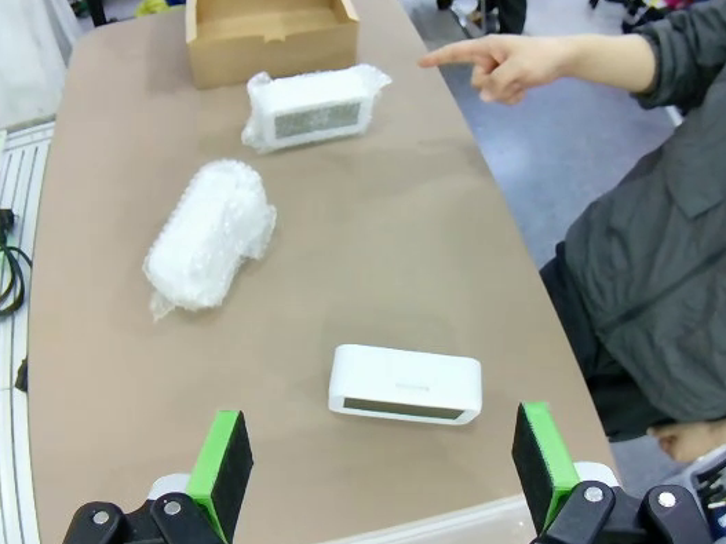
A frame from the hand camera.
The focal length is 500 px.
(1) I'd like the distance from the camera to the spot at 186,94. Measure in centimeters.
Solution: 67.9
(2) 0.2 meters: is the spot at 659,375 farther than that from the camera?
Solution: yes
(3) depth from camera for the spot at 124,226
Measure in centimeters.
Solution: 56.1
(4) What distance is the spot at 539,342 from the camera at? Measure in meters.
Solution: 0.529
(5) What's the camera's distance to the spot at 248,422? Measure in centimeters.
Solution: 46.4
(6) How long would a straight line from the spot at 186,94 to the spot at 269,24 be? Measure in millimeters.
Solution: 210
